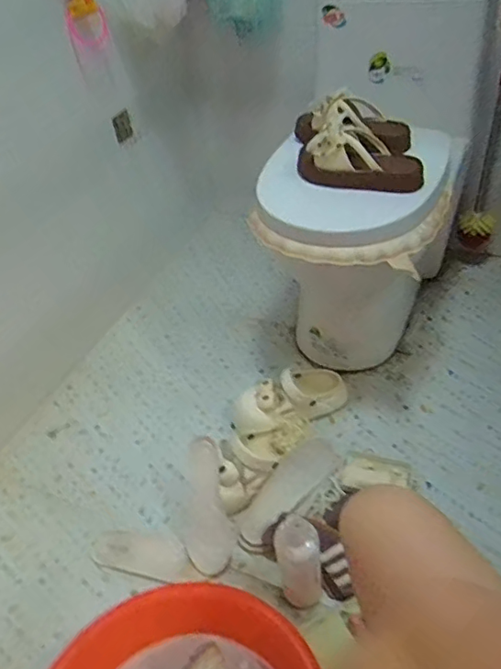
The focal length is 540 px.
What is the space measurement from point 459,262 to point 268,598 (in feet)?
3.16

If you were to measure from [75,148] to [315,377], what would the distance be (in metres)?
0.76

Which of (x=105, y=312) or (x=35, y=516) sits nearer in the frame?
(x=35, y=516)

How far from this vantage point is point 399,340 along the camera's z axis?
1.21 m

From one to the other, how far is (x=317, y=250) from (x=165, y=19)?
65.1cm

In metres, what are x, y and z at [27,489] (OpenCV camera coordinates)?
(-0.421, 0.291, 1.034)

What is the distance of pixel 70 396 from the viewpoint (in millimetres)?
1193

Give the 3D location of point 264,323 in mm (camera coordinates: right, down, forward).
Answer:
(35, -28, 1322)

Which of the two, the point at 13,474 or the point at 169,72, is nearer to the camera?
the point at 13,474

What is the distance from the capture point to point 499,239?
1.38 m

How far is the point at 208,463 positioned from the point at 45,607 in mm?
341

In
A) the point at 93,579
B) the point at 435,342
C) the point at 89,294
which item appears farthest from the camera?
the point at 89,294

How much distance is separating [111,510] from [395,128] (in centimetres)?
88.2

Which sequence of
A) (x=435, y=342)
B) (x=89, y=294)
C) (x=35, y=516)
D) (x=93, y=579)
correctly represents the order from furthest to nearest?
(x=89, y=294) > (x=435, y=342) > (x=35, y=516) > (x=93, y=579)

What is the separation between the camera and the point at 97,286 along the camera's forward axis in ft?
4.46

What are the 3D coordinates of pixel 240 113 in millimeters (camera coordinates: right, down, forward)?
(-25, -574, 1371)

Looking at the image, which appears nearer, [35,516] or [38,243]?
[35,516]

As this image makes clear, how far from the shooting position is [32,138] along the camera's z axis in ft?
3.98

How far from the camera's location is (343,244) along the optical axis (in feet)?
2.87

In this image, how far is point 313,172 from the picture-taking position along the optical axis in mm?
957

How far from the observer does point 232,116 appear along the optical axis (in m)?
1.38

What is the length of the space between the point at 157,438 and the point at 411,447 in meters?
0.50

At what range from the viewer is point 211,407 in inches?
45.42
